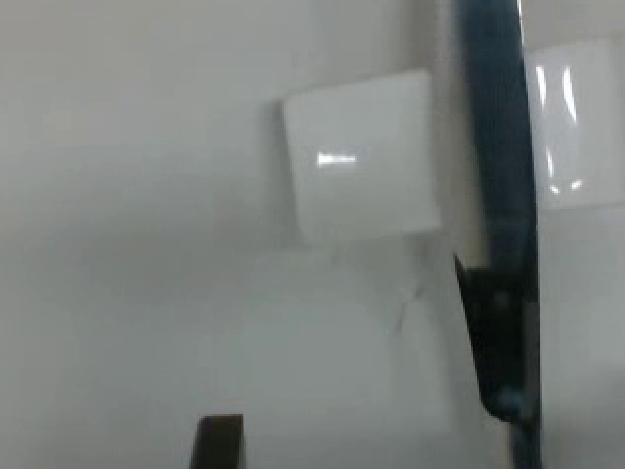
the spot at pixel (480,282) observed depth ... 23.2 cm.
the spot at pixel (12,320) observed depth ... 26.9 cm.
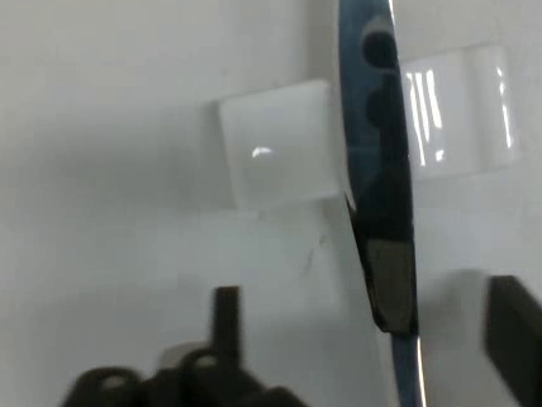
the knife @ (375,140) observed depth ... 19.8 cm.
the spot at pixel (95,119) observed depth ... 22.7 cm.
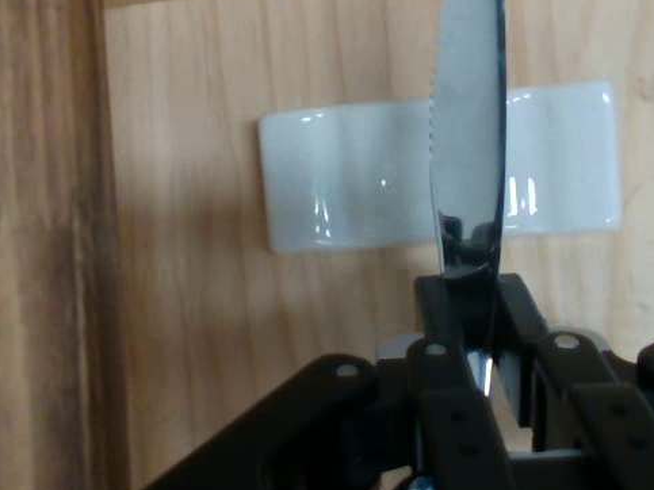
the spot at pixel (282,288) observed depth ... 25.7 cm.
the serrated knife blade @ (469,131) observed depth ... 17.3 cm.
